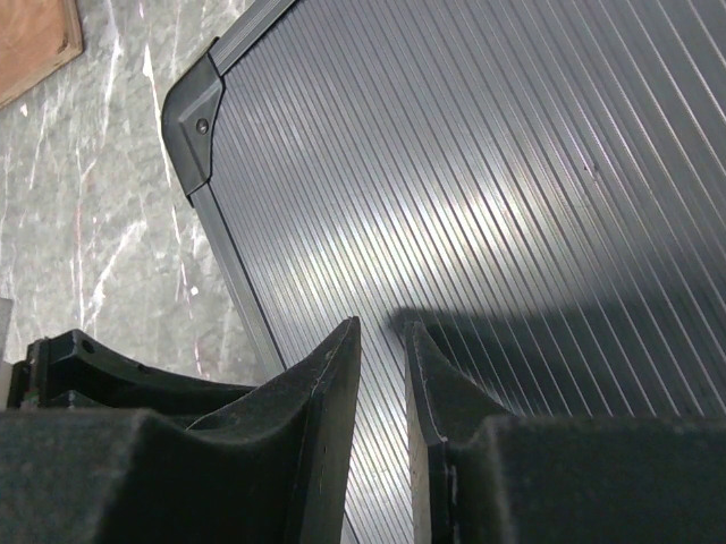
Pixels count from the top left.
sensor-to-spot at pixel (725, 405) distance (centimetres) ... 11.3
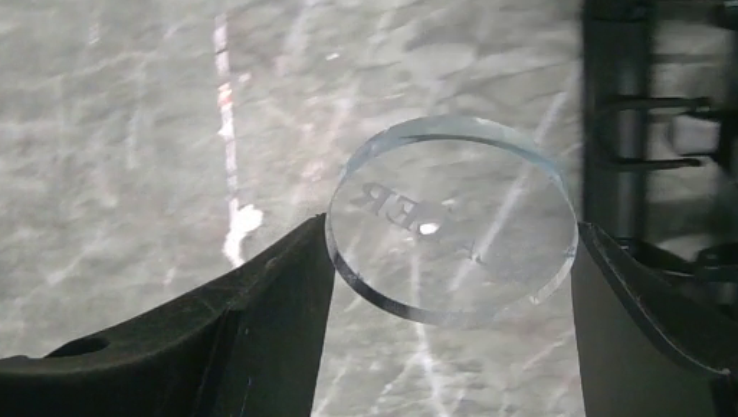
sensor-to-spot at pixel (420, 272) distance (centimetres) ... 14.7
